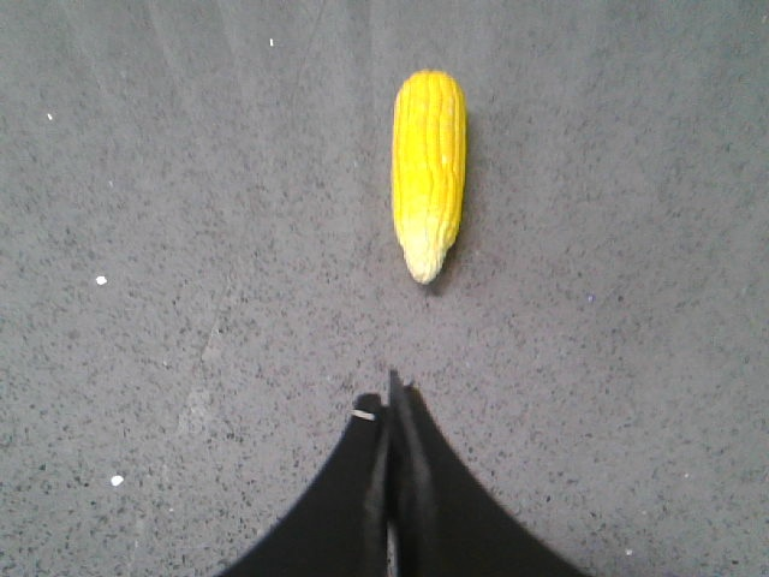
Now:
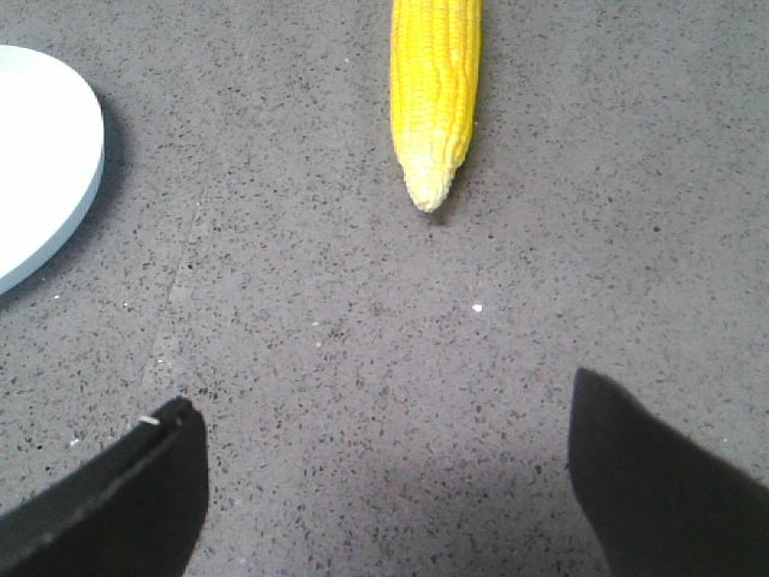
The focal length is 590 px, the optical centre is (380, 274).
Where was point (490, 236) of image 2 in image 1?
[478, 304]
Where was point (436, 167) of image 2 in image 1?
[430, 247]
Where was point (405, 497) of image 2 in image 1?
hidden
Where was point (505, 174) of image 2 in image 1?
[490, 254]
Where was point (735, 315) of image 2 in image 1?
[691, 370]
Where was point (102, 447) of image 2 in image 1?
[141, 484]
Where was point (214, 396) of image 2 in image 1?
[240, 439]
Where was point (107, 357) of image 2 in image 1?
[148, 407]
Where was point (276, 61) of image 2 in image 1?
[296, 165]
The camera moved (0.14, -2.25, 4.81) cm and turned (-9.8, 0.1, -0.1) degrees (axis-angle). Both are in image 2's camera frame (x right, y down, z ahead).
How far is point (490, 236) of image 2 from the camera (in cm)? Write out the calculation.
In image 1: (478, 304)
Lens distortion: small
With the camera's turn undone = (478, 304) rotated by (9.8, -0.1, 0.1) degrees = (478, 203)
Disparity in y = 203 - 236 = -33 px
Pixels from centre = 203 - 274 = -71 px
Depth = (focal length · move down - pixels from centre · move ahead) / disparity = (590 · (-2.25) - (-71) · 4.81) / (-33) = (-1327.5 - (-341.51)) / (-33) = -985.99 / (-33) = 29.9 cm
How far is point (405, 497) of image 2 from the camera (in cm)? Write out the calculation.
In image 1: hidden, so can't triangulate
Estimated depth ≈ 23.8 cm
